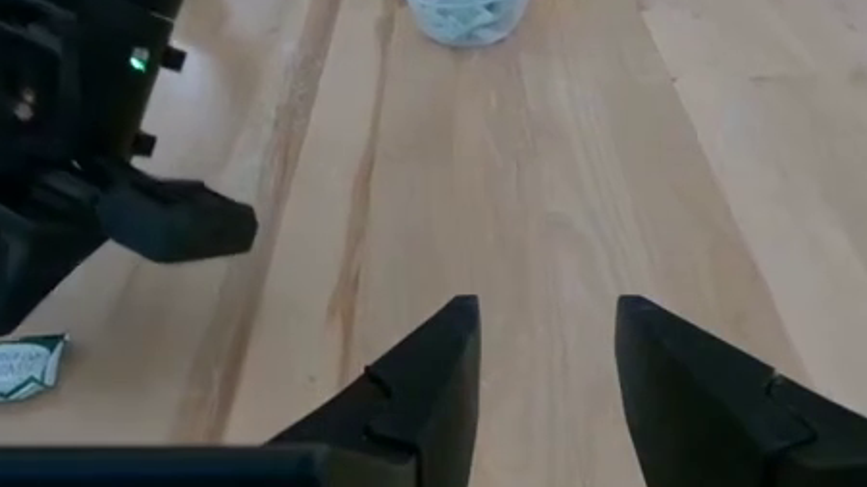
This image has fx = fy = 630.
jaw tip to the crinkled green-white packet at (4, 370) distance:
28 centimetres
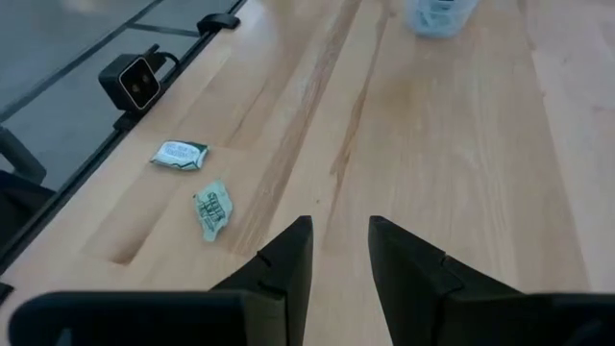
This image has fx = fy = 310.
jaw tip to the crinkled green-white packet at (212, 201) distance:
18 centimetres
